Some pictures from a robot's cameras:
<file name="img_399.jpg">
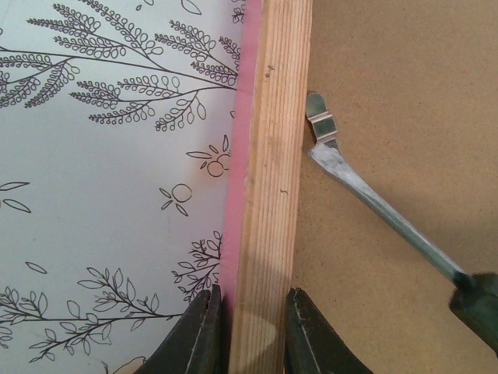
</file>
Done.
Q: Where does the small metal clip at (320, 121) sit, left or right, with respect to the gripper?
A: From what I can see, right.
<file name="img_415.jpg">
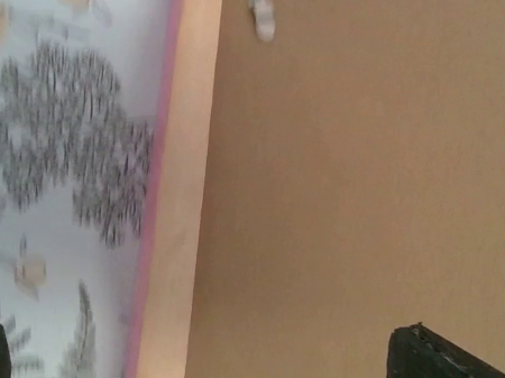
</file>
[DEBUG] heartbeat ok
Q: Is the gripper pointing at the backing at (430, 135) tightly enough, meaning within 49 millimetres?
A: no
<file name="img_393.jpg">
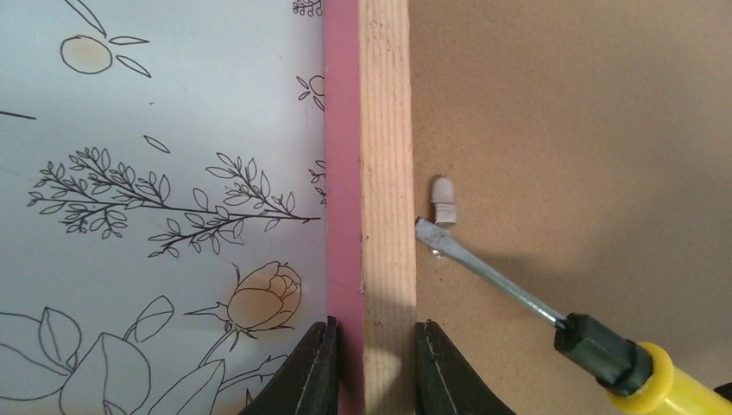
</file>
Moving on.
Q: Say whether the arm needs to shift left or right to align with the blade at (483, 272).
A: Hmm, right.
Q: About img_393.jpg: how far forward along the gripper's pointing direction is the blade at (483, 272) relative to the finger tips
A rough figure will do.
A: Roughly 25 millimetres ahead of the tips.
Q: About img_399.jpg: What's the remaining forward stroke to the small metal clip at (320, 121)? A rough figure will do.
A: Roughly 31 millimetres ahead of the tips.
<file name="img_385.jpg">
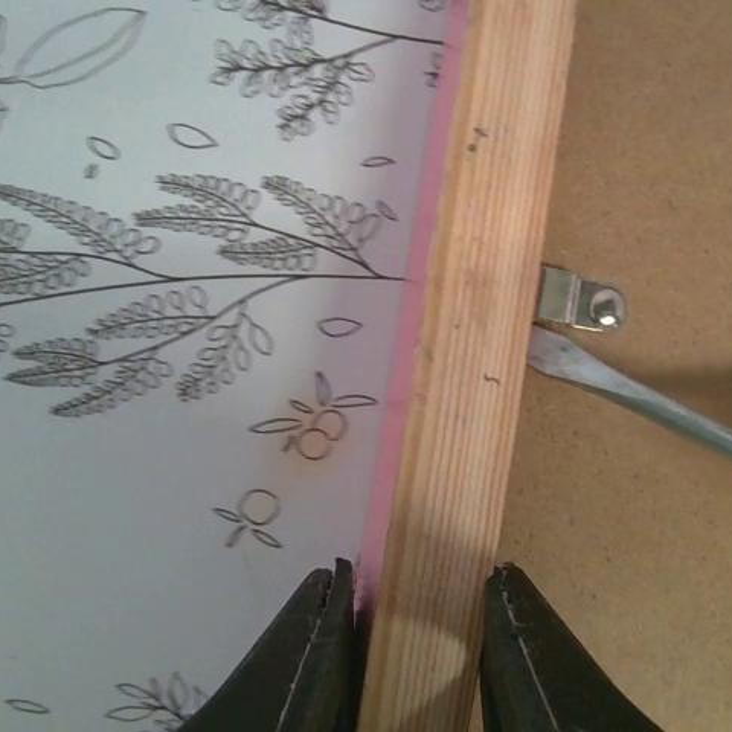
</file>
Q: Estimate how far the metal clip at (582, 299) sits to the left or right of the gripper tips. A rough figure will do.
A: It comes to 25 millimetres right.
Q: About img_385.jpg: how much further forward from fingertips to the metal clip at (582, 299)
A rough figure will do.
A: Around 23 millimetres to go.
